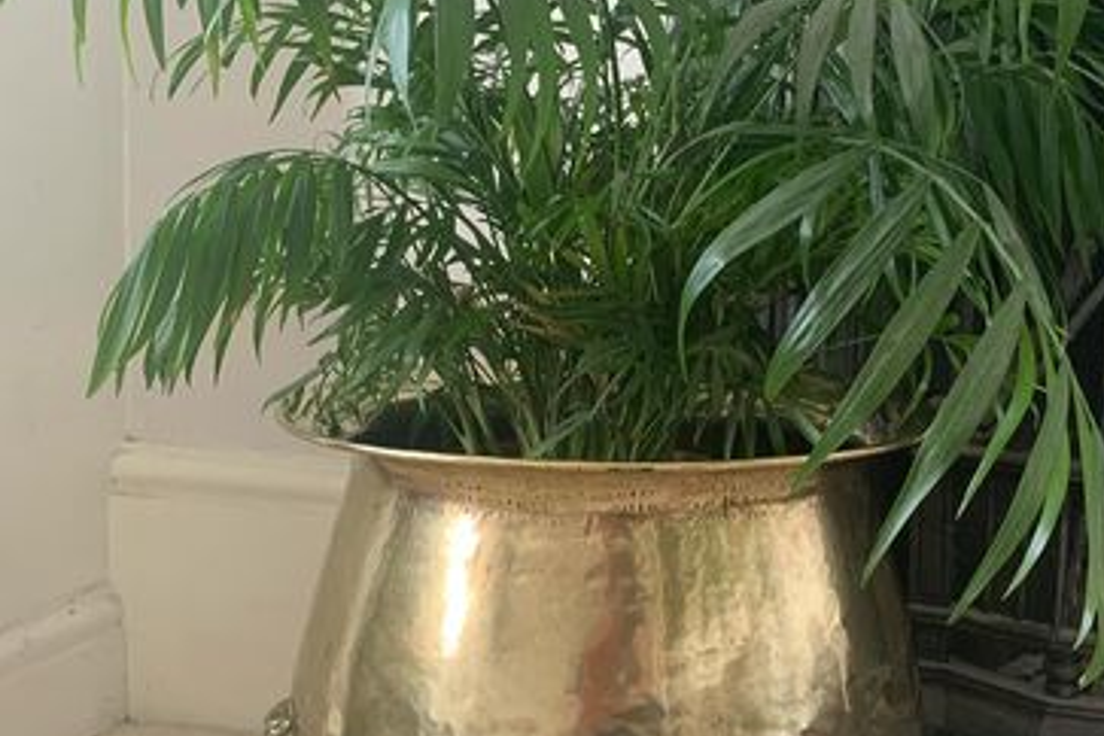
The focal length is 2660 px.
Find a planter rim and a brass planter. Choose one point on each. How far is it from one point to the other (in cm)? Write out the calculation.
Planter rim: pixel (582, 469), depth: about 144.8 cm
Brass planter: pixel (597, 713), depth: about 145.6 cm
Difference across the image: about 13.4 cm
Depth difference = 145.6 - 144.8 = 0.8 cm
Total distance = sqrt(difference across the image^2 + depth difference^2) = sqrt(13.4^2 + 0.8^2) = 13.4 cm
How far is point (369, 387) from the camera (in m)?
1.557
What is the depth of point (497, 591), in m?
1.473
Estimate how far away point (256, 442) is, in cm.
212.3
